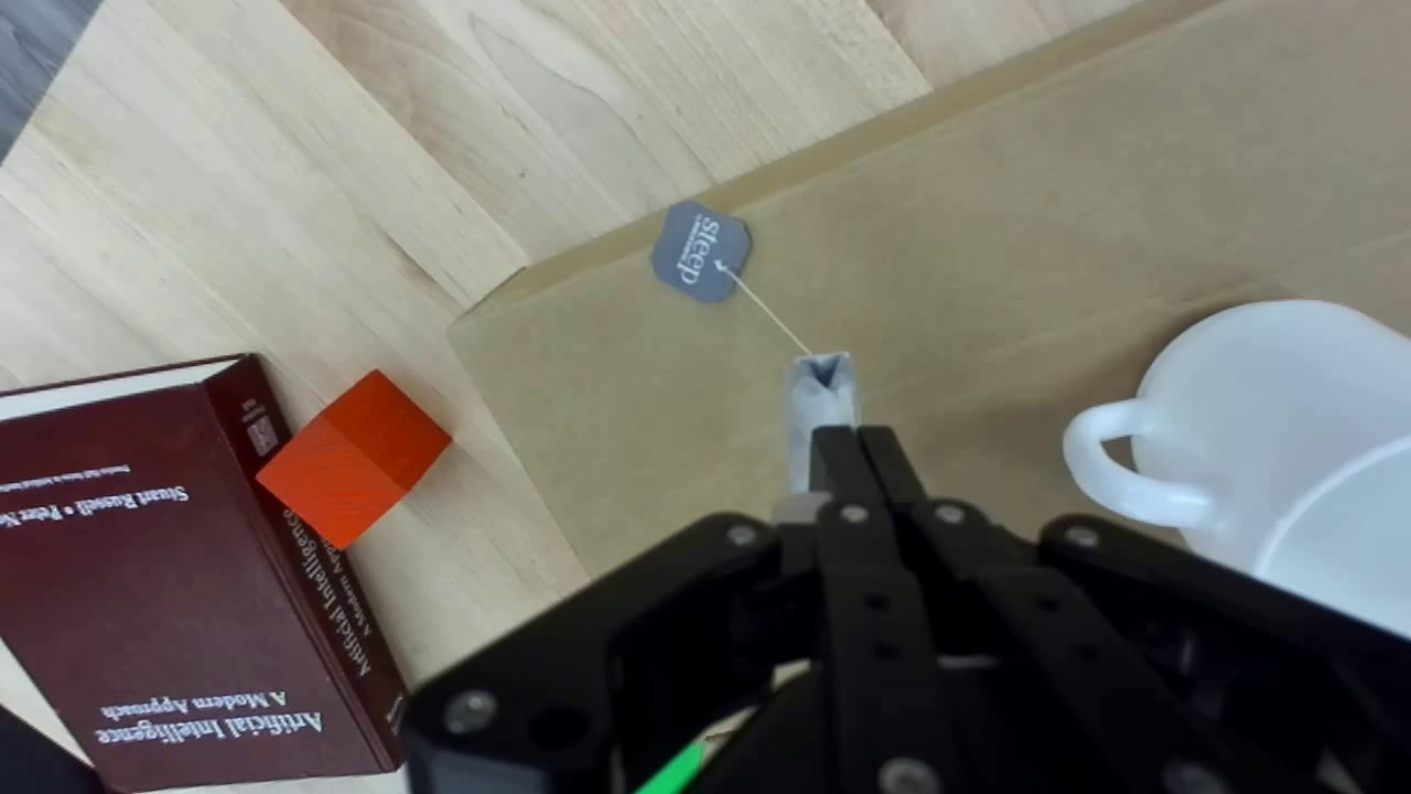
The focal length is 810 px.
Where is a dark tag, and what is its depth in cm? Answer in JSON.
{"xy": [702, 244], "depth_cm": 25.4}
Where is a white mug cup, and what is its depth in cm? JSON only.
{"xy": [1266, 417], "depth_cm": 19.6}
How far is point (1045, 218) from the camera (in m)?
0.242
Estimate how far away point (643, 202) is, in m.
0.341
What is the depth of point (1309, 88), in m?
0.221
